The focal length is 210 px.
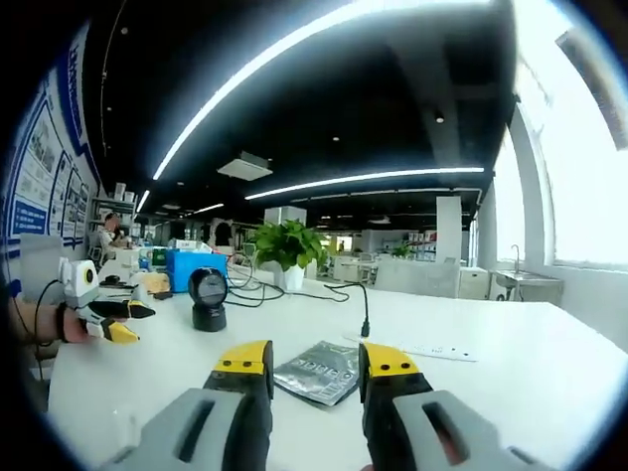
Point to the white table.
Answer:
(512,386)

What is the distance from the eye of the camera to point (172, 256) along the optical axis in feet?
2.03

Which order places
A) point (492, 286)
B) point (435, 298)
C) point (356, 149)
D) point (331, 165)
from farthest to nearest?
point (331, 165) → point (356, 149) → point (492, 286) → point (435, 298)

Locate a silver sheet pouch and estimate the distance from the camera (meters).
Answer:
(318, 373), 0.262 meters

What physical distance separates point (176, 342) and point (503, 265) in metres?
3.78

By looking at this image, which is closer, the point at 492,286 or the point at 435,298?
the point at 435,298

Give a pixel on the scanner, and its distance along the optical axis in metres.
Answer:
[209,299], 0.387 metres

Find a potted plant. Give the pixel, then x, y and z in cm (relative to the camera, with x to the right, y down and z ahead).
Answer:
(288,246), at (-10.4, 4.7, 85.9)

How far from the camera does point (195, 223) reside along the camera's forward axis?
5.61m

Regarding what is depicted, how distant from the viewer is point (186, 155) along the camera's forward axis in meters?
3.57

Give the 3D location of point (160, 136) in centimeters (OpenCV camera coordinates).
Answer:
(-280.4, -180.8, 274.8)

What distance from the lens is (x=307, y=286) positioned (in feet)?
3.30

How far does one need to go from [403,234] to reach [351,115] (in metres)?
3.43

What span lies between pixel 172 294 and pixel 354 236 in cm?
481.2

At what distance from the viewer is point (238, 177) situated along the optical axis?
4.44 metres

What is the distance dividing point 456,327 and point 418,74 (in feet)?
7.81

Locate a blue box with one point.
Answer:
[194,266]

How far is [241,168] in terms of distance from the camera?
13.073 feet

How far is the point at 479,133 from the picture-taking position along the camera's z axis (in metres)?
2.10

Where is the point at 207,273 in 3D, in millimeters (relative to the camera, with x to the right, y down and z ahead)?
(-225, 78, 398)

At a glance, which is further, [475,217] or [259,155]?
[475,217]

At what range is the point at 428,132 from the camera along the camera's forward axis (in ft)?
8.22

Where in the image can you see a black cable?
(365, 326)
